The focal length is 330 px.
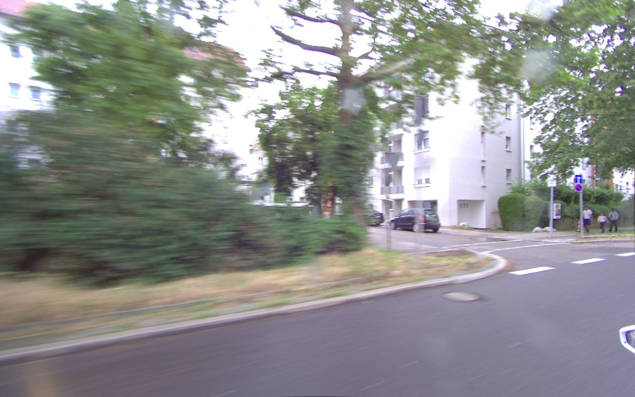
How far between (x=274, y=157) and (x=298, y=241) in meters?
7.28

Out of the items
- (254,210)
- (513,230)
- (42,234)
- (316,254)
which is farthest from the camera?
(513,230)

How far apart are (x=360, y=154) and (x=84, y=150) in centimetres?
489

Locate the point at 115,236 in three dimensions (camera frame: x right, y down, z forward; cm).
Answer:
(-281, 46, 448)

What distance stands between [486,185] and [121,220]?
27.2 metres

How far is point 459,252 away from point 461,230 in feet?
39.5

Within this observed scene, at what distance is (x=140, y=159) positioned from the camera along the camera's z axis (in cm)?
479

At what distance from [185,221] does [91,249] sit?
1.20 metres

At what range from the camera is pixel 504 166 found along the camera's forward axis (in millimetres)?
28049

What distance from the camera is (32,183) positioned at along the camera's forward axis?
4.12 meters

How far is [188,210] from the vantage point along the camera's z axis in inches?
195

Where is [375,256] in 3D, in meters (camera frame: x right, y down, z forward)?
(1.15, 1.09, 6.68)

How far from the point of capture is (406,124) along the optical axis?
29.5ft

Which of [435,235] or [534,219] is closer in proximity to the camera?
[435,235]

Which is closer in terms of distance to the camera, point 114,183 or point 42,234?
point 42,234

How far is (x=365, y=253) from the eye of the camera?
669 centimetres

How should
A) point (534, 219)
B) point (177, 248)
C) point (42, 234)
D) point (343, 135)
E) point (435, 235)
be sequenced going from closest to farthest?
1. point (42, 234)
2. point (177, 248)
3. point (343, 135)
4. point (435, 235)
5. point (534, 219)

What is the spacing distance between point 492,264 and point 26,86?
8.71 meters

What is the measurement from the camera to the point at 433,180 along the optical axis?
2496 cm

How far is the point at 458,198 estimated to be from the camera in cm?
2748

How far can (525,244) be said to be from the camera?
12956 mm

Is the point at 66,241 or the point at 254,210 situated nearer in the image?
the point at 66,241

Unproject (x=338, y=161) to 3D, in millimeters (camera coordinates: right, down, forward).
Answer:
(410, -845, 7260)
